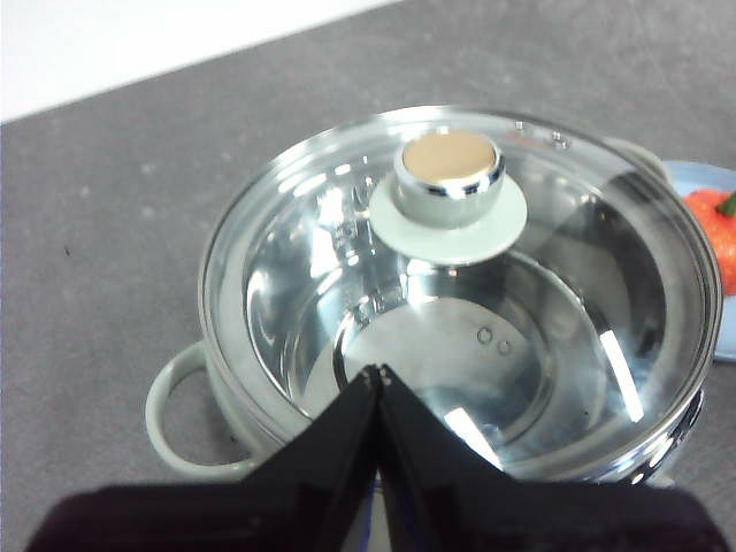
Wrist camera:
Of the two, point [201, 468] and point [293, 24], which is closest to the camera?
Point [201, 468]

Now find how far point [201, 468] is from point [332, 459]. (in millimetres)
147 mm

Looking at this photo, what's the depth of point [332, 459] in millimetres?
85 mm

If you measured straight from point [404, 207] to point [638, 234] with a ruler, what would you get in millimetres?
124 mm

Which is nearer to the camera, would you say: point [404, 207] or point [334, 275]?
Point [404, 207]

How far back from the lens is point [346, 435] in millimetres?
93 mm

